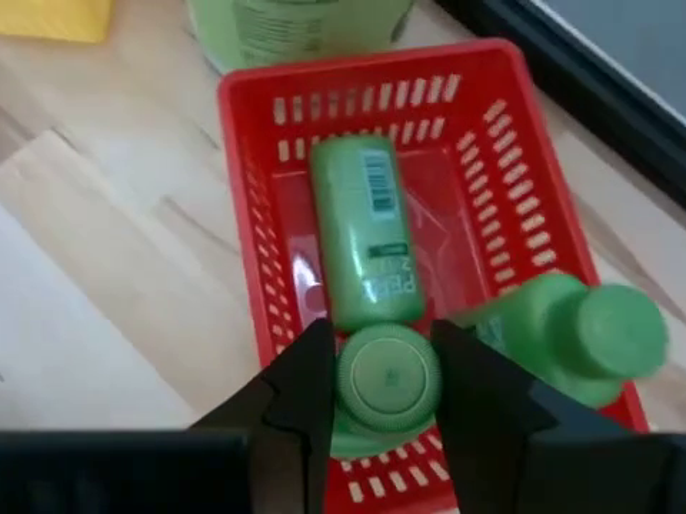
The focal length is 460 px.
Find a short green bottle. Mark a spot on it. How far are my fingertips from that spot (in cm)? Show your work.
Where the fingertips would meet: at (383, 339), depth ~ 10.9 cm
Short green bottle: at (365, 237), depth ~ 18.2 cm
Forward = object depth - fingertip depth = 18.2 - 10.9 = 7.3 cm
Right of the fingertips ~ 0.0 cm
Down from the fingertips ~ -2.7 cm
Total distance = sqrt(forward**2 + right**2 + down**2) = sqrt(7.3**2 + 0.0**2 + (-2.7)**2) = 7.8 cm
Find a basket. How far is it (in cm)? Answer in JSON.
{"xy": [442, 97], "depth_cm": 19.6}
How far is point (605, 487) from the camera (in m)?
0.044
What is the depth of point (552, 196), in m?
0.164
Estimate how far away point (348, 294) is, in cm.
18.0
